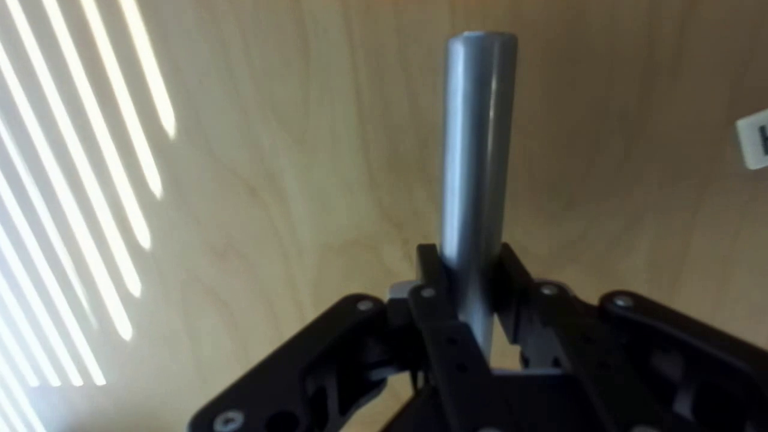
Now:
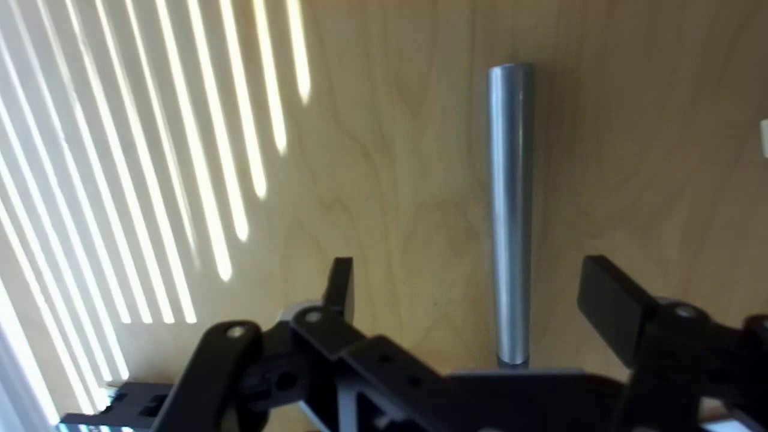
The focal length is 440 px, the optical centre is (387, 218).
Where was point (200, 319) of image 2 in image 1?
[109, 380]
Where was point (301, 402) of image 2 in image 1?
on the gripper
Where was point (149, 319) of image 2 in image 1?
[57, 382]
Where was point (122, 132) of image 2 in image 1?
out of view
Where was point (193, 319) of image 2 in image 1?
[102, 381]
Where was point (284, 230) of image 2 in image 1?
[179, 283]
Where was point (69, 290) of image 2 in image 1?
out of view
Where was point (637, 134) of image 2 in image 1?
[575, 149]
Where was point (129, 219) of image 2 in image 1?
[13, 278]
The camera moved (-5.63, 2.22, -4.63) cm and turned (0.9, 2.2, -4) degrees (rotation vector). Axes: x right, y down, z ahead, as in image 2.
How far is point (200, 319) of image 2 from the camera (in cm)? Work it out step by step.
Same point in image 1: (109, 380)
Lens distortion: small
With the camera's turn undone = (109, 380) rotated by (-0.9, -2.2, 4) degrees = (72, 371)
Parallax in x = 72 - 200 = -128 px
Pixels from centre = 72 - 387 = -315 px
Depth = (focal length · move right - pixels from centre · move ahead) / parallax = (440 · (-5.63) - (-315) · (-4.63)) / (-128) = (-2477.2 - 1458.45) / (-128) = -3935.65 / (-128) = 30.7 cm
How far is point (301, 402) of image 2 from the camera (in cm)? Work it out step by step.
Same point in image 1: it moves with the camera, so can't triangulate
Depth ≈ 11.7 cm
